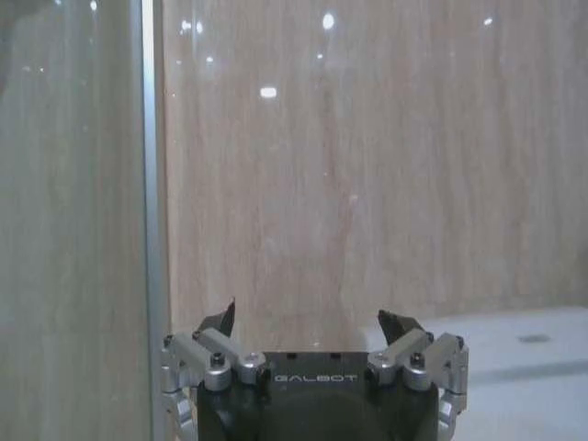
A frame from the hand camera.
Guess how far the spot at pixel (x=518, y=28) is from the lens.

I'd estimate 68 cm.

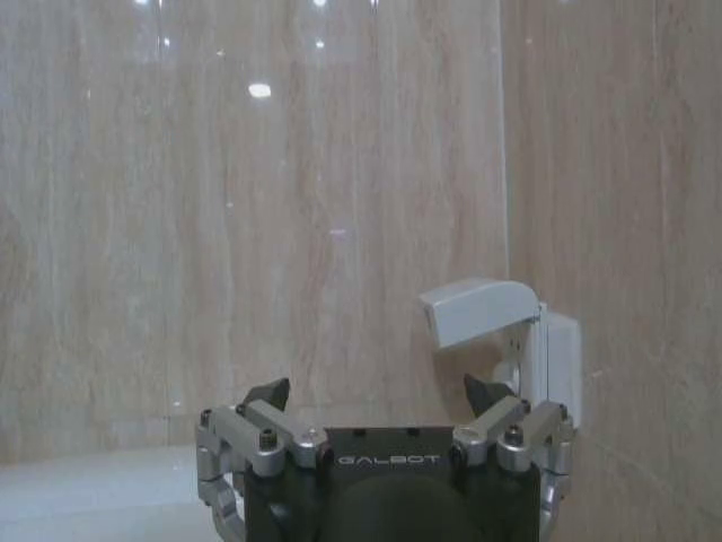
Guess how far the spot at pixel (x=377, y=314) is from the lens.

I'd estimate 49 cm.

